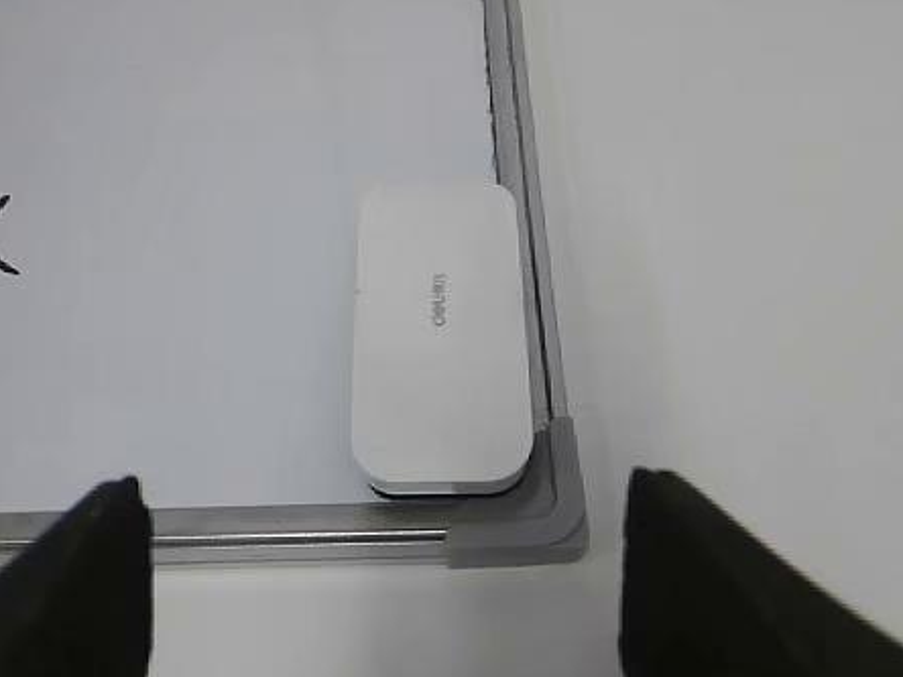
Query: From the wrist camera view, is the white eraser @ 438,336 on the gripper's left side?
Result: Nope
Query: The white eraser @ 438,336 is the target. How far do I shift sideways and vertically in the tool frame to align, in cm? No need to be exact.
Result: Right: 2 cm; down: 7 cm.
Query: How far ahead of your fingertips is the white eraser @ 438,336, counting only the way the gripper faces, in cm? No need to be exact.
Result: Approximately 22 cm.
